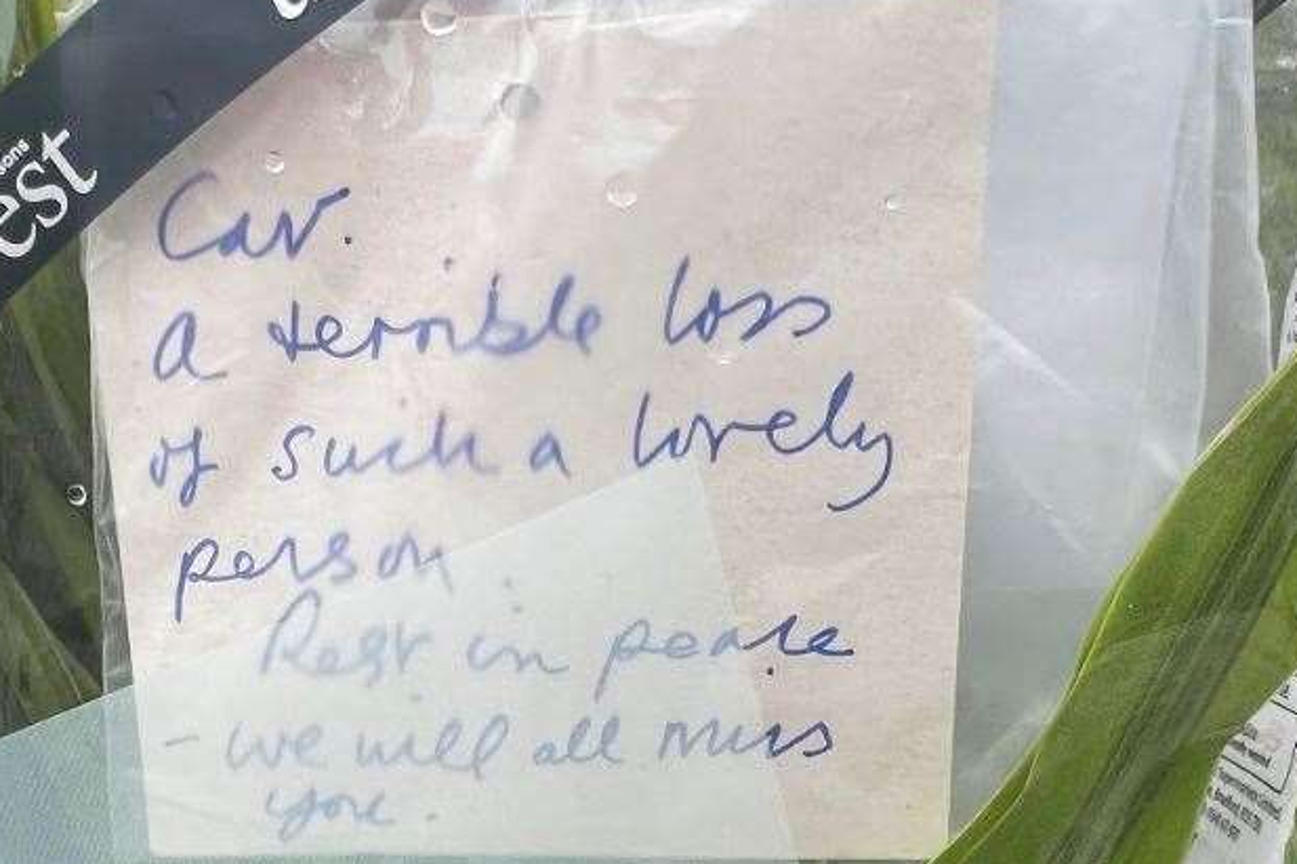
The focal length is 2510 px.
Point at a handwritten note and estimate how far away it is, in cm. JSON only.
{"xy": [553, 434], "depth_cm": 24.6}
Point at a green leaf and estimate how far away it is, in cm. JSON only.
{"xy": [1092, 768], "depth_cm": 23.7}
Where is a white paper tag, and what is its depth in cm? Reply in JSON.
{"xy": [1264, 770], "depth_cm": 26.1}
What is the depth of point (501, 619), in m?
0.249
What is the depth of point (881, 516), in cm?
24.4
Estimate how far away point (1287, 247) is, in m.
0.253
